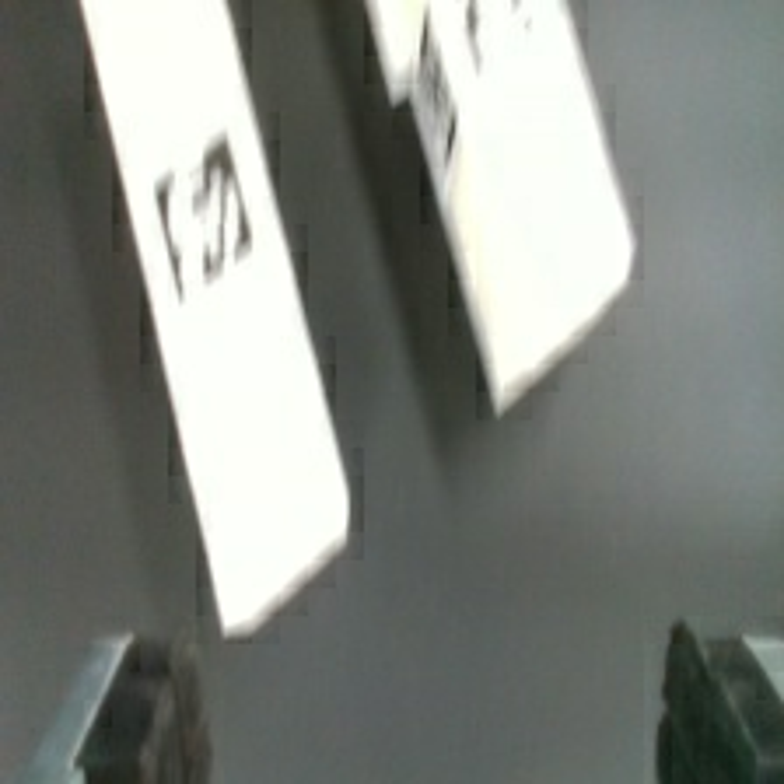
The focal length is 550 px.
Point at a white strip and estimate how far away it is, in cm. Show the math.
Location: (257, 439)
Endpoints: (156, 318), (293, 287)
Span in pixels = sqrt((293 - 156)^2 + (318 - 287)^2) = 140 px
True span: about 3.3 cm
Depth = focal length * true span / span in pixels = 550 * 3.3 / 140 = 13.0 cm
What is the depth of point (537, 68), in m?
0.148
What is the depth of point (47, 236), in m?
0.166
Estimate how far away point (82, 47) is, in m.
0.174
